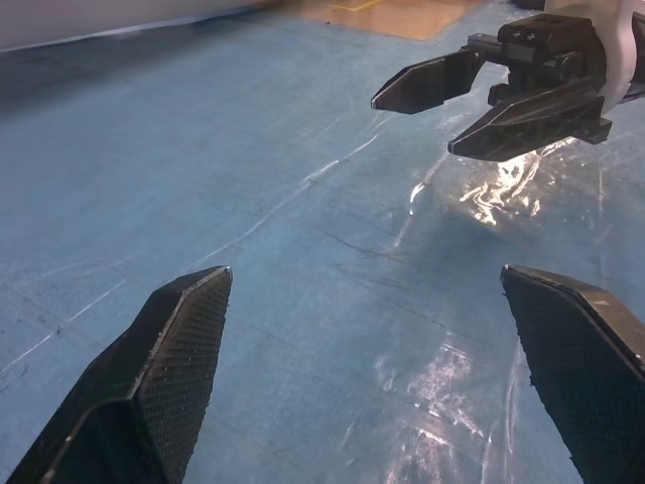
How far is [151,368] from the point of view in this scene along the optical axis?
0.062 m

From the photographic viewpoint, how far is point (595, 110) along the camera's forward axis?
0.625ft

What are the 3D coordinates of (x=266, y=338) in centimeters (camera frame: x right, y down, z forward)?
(-2.4, 4.1, 17.0)

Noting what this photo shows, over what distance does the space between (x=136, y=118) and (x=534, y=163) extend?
0.323 metres

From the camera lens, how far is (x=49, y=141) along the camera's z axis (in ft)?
0.984

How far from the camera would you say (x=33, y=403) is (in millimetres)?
145

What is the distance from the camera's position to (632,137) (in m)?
0.326

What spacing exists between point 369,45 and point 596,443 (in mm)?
545

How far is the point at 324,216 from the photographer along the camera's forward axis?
0.236 metres

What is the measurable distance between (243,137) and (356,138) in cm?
9.0

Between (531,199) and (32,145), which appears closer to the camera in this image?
(531,199)

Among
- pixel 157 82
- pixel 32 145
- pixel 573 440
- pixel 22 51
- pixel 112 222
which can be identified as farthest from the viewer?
pixel 22 51

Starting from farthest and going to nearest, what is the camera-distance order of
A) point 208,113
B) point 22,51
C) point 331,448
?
1. point 22,51
2. point 208,113
3. point 331,448

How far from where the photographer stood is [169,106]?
356 mm

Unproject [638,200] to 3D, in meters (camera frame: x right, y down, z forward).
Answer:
(0.205, -0.029, 0.254)

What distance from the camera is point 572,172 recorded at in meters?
0.280

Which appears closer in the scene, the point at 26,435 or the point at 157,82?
the point at 26,435

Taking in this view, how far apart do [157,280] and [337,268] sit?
0.089 meters

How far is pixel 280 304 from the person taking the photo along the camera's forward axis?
18.4 centimetres

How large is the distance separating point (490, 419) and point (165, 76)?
1.426ft

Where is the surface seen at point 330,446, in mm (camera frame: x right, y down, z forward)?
(2, 71, 137)

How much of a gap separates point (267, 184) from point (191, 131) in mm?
103

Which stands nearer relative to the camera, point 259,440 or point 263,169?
point 259,440
